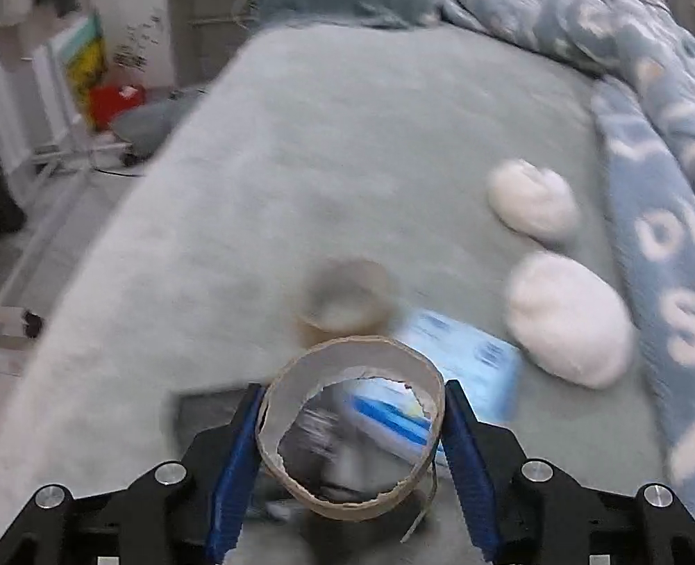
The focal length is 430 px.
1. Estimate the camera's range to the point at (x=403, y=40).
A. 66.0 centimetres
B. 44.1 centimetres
A
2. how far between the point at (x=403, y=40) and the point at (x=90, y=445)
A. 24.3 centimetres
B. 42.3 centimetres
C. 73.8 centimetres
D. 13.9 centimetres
C
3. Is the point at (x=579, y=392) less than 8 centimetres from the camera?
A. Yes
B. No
B
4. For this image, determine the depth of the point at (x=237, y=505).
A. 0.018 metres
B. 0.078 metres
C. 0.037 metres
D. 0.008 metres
B
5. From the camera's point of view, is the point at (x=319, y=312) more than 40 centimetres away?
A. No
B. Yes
A
